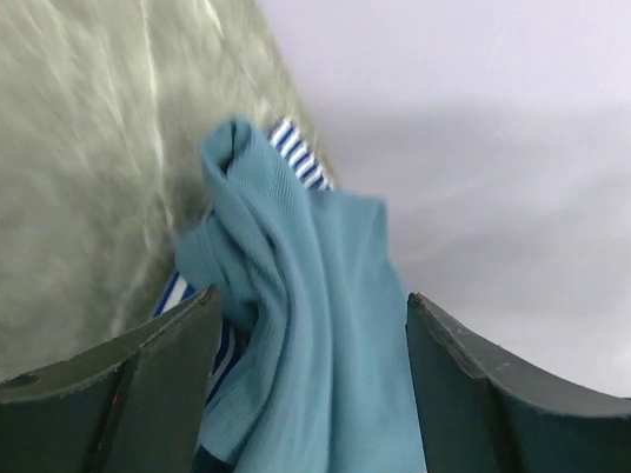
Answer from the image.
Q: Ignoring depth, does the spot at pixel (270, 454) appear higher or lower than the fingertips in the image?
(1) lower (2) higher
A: (1) lower
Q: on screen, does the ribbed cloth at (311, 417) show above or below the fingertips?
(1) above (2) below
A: (2) below
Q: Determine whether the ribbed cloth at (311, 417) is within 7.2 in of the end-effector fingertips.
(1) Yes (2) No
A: (1) Yes
